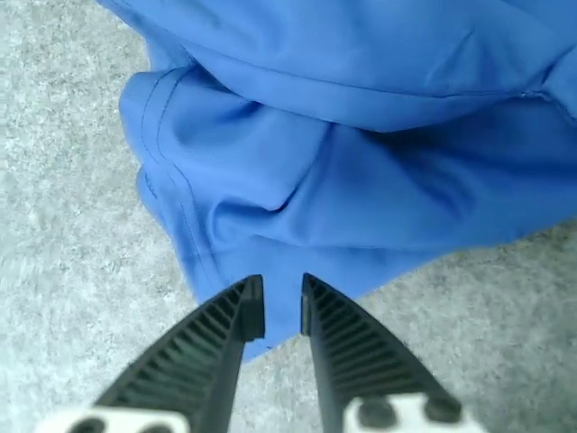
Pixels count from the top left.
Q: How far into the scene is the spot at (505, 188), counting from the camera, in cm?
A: Close to 18.2 centimetres.
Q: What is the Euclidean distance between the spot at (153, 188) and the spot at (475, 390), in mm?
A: About 191 millimetres, straight-line.
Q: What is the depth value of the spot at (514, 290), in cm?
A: I'd estimate 19.7 centimetres.
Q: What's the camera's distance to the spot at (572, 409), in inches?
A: Estimated at 7.7 inches.
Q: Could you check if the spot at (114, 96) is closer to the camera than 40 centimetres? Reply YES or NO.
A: YES.
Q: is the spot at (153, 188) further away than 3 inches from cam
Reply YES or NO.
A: YES.
